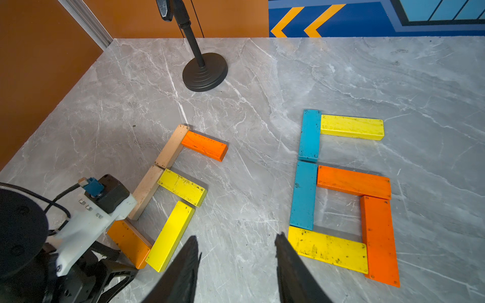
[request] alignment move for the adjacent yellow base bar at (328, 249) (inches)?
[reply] right by 4.4 inches, then down by 4.4 inches
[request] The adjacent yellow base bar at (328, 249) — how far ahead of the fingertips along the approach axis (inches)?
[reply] 3.0 inches
